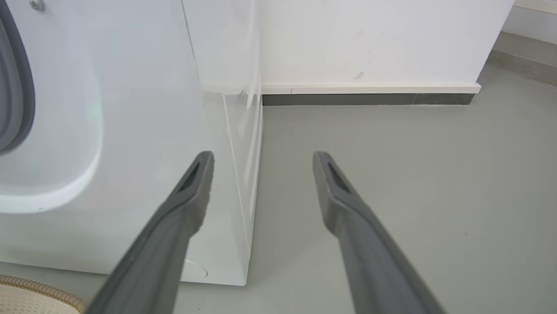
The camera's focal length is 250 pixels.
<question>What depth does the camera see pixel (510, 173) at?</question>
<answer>650 millimeters</answer>
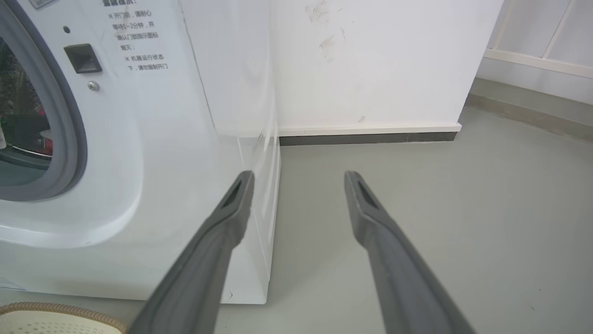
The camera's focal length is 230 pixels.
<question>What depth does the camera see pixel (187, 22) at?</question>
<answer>155 millimeters</answer>
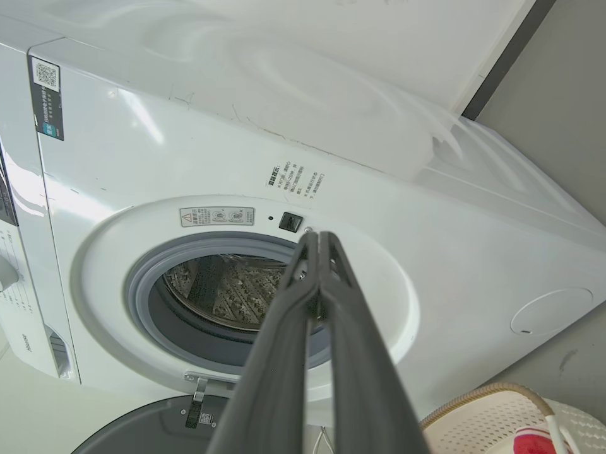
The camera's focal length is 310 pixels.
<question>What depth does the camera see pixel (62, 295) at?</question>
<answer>425 millimeters</answer>
